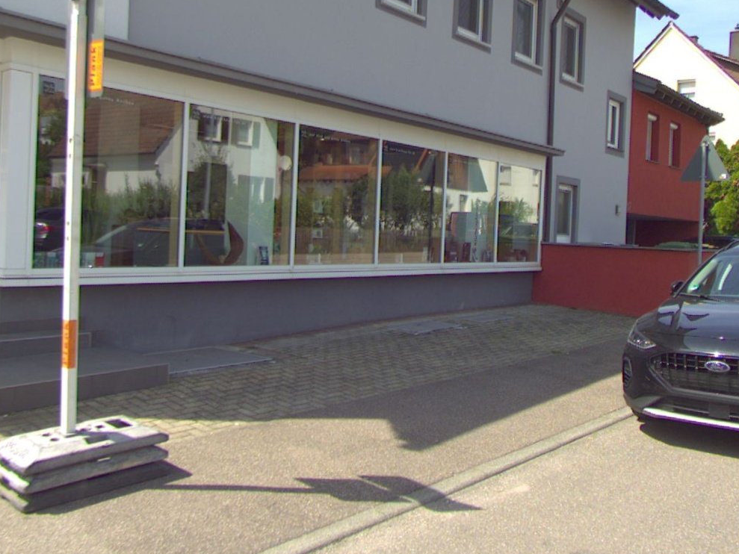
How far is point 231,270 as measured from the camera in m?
8.11

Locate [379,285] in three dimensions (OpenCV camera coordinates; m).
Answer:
(0.14, 0.11, 10.47)

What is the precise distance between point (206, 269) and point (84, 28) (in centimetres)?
415

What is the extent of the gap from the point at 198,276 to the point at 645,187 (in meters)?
13.8

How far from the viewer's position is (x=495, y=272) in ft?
42.6

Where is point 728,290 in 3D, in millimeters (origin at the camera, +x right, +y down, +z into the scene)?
(2997, 103, 6335)

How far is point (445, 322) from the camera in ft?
33.7

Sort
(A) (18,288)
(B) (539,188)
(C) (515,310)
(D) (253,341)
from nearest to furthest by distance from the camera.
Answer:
(A) (18,288)
(D) (253,341)
(C) (515,310)
(B) (539,188)

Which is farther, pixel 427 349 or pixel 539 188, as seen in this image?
pixel 539 188

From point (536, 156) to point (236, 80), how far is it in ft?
23.8

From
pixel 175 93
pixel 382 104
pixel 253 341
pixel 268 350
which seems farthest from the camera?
pixel 382 104

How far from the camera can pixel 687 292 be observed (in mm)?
6605

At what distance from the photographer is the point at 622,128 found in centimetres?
1729

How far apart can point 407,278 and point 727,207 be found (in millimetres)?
20618

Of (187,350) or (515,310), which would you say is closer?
(187,350)

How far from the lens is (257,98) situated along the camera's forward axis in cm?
826

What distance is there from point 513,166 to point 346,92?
672cm

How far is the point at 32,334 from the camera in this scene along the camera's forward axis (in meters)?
6.34

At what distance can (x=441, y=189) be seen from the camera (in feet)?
37.2

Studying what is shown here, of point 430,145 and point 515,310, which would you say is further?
point 515,310

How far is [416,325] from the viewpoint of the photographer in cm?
999

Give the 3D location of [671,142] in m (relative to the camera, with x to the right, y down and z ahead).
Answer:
(7.92, -3.42, 19.65)

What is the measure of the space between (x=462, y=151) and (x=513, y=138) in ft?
3.54
